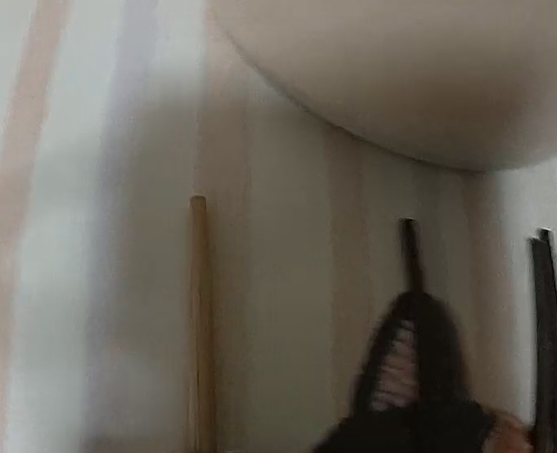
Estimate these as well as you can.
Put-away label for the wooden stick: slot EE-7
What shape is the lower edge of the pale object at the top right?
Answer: A smooth, rounded curve
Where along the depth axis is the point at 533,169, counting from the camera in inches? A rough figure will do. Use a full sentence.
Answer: The camera is separated from the point at 533,169 by 7 inches.
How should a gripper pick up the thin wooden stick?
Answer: Grip it gently across its sides and lift it slowly so it doesn't slip or snap.
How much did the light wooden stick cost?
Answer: Can't tell from the photo
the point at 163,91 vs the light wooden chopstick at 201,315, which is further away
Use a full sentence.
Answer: Measured from the camera, the farther of the point at 163,91 and the light wooden chopstick at 201,315 is the point at 163,91.
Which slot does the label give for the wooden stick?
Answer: The label says the wooden stick goes in slot EE-7.
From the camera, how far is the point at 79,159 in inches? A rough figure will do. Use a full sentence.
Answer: Measured from the camera, the point at 79,159 is 6 inches away.
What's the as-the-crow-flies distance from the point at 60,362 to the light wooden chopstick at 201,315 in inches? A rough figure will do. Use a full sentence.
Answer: The distance of the point at 60,362 from the light wooden chopstick at 201,315 is about 2 inches.
